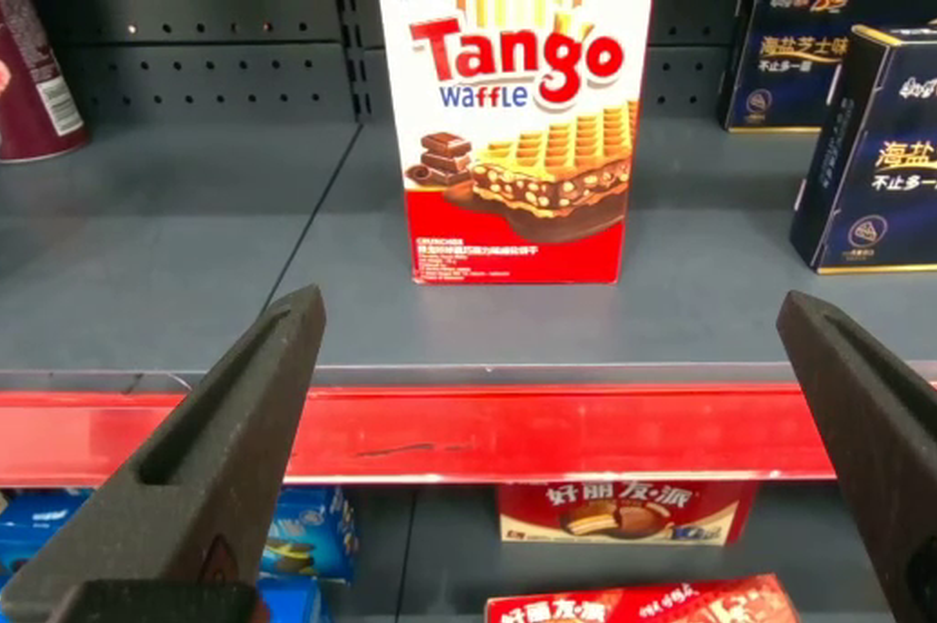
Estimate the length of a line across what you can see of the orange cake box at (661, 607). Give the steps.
Actual span ≈ 23.5 cm
Endpoints: (486, 607), (792, 607)
Span in the image = 792 - 486 = 306 px
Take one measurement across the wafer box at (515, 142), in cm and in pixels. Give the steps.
Actual span ≈ 9.4 cm
Endpoints: (399, 142), (633, 142)
Span in the image = 633 - 399 = 234 px
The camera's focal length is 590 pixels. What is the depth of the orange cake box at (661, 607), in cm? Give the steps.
Depth = focal length × actual span / span in the image = 590 × 23.5 / 306 = 45.3 cm
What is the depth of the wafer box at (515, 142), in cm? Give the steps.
Depth = focal length × actual span / span in the image = 590 × 9.4 / 234 = 23.7 cm
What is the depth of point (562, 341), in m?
0.246
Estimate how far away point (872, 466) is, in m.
0.091
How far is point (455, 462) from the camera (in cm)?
23.7
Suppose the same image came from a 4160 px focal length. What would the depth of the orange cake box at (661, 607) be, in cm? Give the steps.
Depth = focal length × actual span / span in the image = 4160 × 23.5 / 306 = 319.5 cm
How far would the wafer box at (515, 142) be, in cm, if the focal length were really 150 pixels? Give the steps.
Depth = focal length × actual span / span in the image = 150 × 9.4 / 234 = 6.0 cm
